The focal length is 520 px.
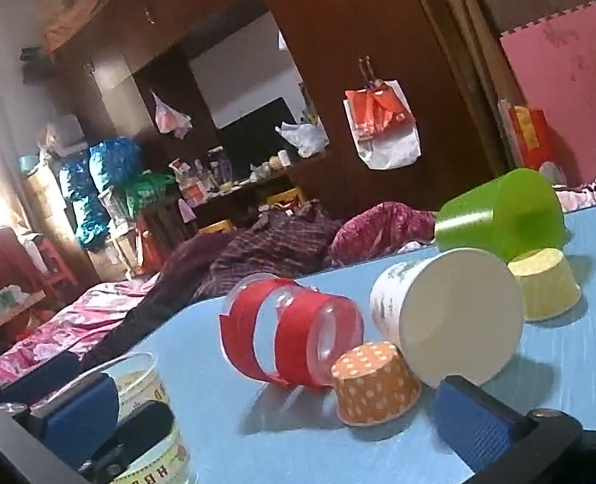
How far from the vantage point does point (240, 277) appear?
1.368 metres

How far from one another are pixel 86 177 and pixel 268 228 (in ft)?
7.557

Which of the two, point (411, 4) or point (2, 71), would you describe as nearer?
point (411, 4)

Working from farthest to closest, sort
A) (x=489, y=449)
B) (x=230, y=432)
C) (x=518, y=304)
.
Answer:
(x=230, y=432), (x=518, y=304), (x=489, y=449)

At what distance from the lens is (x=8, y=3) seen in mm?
3732

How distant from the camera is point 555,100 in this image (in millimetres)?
2527

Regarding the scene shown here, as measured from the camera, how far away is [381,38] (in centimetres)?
248.7

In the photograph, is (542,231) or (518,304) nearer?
(518,304)

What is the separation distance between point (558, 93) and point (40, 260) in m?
3.519

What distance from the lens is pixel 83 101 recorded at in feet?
12.217

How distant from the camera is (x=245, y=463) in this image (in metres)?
0.274

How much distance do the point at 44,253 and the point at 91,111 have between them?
1.141 meters

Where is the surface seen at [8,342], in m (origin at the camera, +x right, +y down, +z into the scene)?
(-1.639, 0.562, 2.610)

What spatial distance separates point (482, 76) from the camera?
8.433 feet

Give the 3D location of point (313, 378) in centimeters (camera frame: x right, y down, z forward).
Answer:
(0.9, 8.1, 30.3)

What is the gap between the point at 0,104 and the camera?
11.717 ft

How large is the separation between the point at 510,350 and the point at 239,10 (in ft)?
10.296

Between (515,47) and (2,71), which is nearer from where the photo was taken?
(515,47)

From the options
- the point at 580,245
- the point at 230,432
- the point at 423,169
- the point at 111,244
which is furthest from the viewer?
the point at 111,244

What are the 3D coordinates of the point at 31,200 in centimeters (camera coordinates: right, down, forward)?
(-203.7, -33.0, 363.5)

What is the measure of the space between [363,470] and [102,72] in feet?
12.677

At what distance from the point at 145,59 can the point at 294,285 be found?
338.5 centimetres

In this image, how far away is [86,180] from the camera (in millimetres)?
3439
